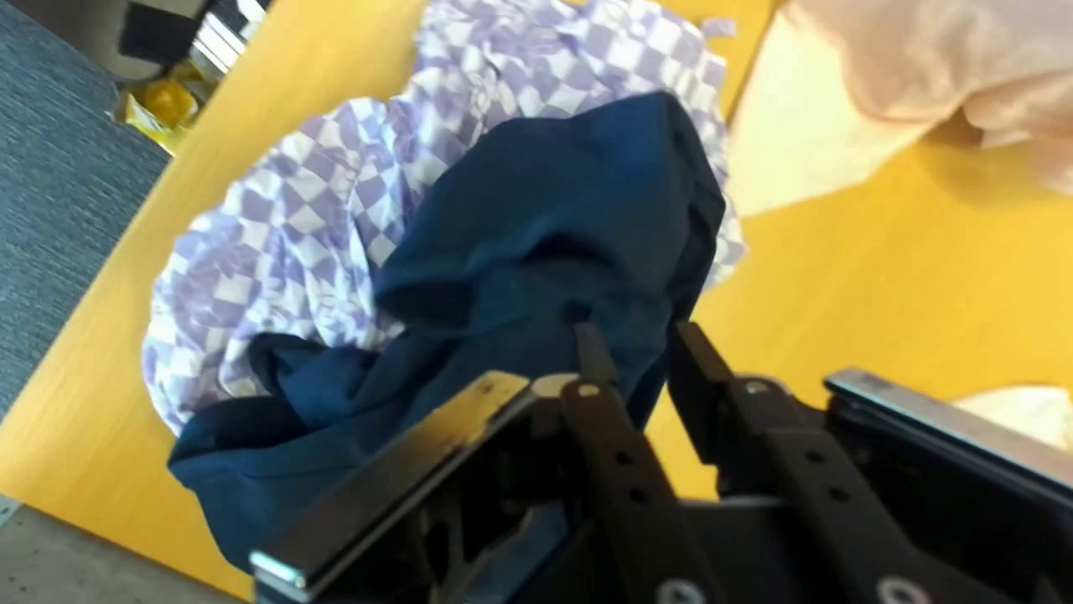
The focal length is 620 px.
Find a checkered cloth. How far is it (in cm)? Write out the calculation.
Location: (276, 243)
Endpoints: (152, 288), (704, 35)
Span in the image = √((704 − 152)² + (288 − 35)²) = 607 px
Real span ≈ 30.9 cm
Depth = focal length × real span ÷ span in the image = 620 × 30.9 ÷ 607 = 31.6 cm
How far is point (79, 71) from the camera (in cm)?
105.5
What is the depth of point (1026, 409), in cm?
48.7
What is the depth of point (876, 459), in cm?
12.3
